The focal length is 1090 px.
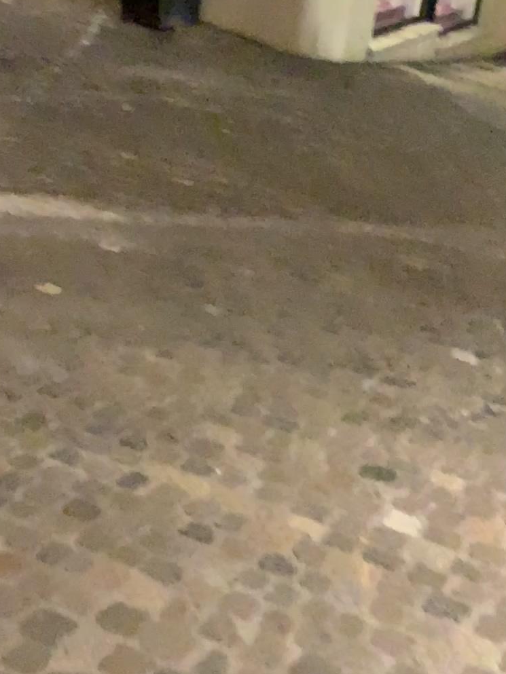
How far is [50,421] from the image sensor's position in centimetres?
293

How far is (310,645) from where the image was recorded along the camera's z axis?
2.17m

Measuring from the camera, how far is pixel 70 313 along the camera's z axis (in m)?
3.73

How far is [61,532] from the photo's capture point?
2.41 m

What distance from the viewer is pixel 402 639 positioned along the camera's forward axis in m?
2.24

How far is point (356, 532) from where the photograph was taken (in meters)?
2.64

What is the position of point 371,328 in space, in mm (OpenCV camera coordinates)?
(446, -28, 4136)

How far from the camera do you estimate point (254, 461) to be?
115 inches

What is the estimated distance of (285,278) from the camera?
14.9ft

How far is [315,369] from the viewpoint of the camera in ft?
11.9

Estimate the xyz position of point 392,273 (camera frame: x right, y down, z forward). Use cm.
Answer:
(61, -28, 489)
